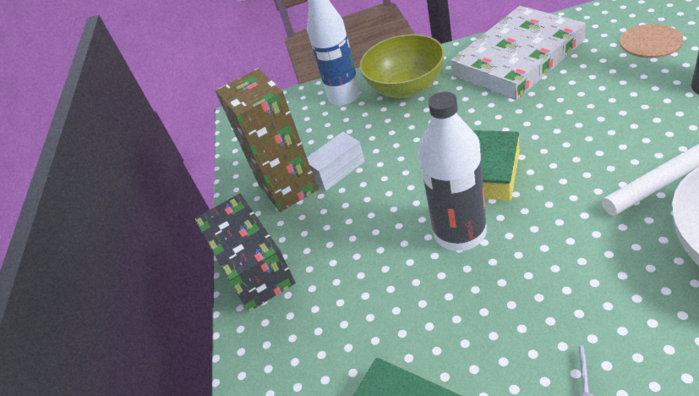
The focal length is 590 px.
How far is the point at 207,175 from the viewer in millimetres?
2485

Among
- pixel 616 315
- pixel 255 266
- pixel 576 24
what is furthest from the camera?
pixel 576 24

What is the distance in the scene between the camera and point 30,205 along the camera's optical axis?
642 mm

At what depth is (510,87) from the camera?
925 mm

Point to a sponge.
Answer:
(499, 162)

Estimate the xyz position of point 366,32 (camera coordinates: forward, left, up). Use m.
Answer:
(2.108, -0.060, 0.591)

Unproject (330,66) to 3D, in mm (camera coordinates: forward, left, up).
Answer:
(966, 31, 215)

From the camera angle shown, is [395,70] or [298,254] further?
[395,70]

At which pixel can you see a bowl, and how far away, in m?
[402,65], 1.044 m

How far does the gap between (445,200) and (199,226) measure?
326 millimetres

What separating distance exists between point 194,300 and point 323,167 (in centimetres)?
37.5

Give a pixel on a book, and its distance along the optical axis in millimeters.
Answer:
[518, 51], 963 millimeters

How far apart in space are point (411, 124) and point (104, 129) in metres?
0.465

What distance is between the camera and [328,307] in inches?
28.99

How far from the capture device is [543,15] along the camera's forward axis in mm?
1018

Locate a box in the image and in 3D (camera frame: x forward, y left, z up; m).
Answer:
(245, 251), at (0.734, 0.129, -0.067)

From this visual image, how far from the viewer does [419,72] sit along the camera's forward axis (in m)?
1.029

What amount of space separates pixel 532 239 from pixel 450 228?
10.9 cm

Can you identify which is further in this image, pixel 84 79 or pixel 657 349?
pixel 84 79

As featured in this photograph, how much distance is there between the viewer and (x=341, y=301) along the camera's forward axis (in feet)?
2.422

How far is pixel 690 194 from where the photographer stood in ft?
2.241
